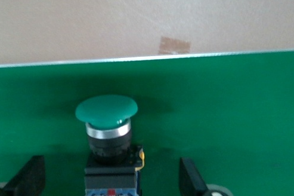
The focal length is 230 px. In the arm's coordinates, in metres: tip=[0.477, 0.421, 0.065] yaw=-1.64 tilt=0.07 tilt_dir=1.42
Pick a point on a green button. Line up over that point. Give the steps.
Green button: at (107, 111)
Spot straight below the gripper: (113, 163)
Error right in the image ≈ -0.001 m
Error up in the image ≈ 0.041 m
Image right, in the arm's axes = (cos(yaw), sin(yaw)) = (cos(-1.64), sin(-1.64)) = (-0.069, -0.998)
Image up, in the arm's axes = (-sin(yaw), cos(yaw)) = (0.998, -0.069)
Move = error right × image right + error up × image up = -0.001 × (-0.069, -0.998) + 0.041 × (0.998, -0.069) = (0.041, -0.002) m
Target = tip + move = (0.477, 0.421) + (0.041, -0.002) = (0.518, 0.419) m
Distance to move = √(0.041² + (-0.002)²) = 0.041 m
Lined up already (within 0.02 m)? 0.041 ≥ 0.02, so no
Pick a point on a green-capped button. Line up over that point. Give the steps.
Green-capped button: at (108, 141)
Spot straight below the gripper: (113, 163)
Error right in the image ≈ 0.000 m
Error up in the image ≈ 0.025 m
Image right, in the arm's axes = (cos(yaw), sin(yaw)) = (cos(-1.64), sin(-1.64)) = (-0.069, -0.998)
Image up, in the arm's axes = (-sin(yaw), cos(yaw)) = (0.998, -0.069)
Move = error right × image right + error up × image up = 0.000 × (-0.069, -0.998) + 0.025 × (0.998, -0.069) = (0.025, -0.002) m
Target = tip + move = (0.477, 0.421) + (0.025, -0.002) = (0.502, 0.419) m
Distance to move = √(0.025² + (-0.002)²) = 0.025 m
Lined up already (within 0.02 m)? 0.025 ≥ 0.02, so no
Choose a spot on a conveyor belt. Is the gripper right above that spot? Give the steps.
Conveyor belt: at (235, 89)
Spot straight below the gripper: (113, 163)
Error right in the image ≈ 0.082 m
Error up in the image ≈ 0.053 m
Image right, in the arm's axes = (cos(yaw), sin(yaw)) = (cos(-1.64), sin(-1.64)) = (-0.069, -0.998)
Image up, in the arm's axes = (-sin(yaw), cos(yaw)) = (0.998, -0.069)
Move = error right × image right + error up × image up = 0.082 × (-0.069, -0.998) + 0.053 × (0.998, -0.069) = (0.047, -0.085) m
Target = tip + move = (0.477, 0.421) + (0.047, -0.085) = (0.524, 0.336) m
Distance to move = √(0.047² + (-0.085)²) = 0.097 m
Lined up (within 0.02 m)? 0.097 ≥ 0.02, so no
